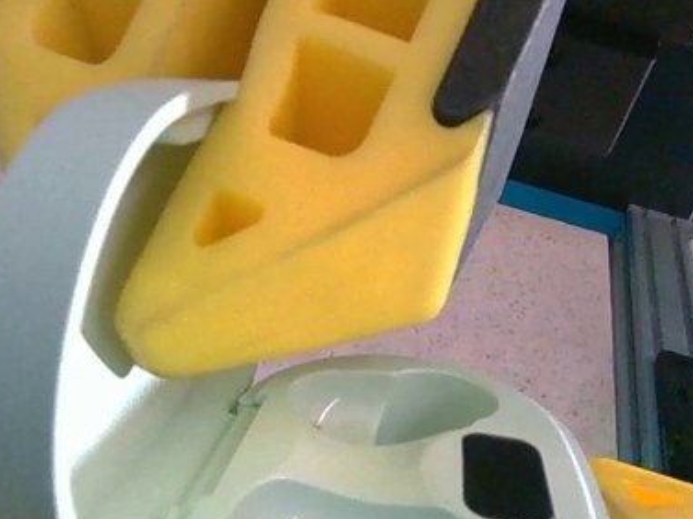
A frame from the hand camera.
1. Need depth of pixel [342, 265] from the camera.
2.7 in
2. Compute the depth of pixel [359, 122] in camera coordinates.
2.9 in
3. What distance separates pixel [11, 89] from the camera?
2.8 in
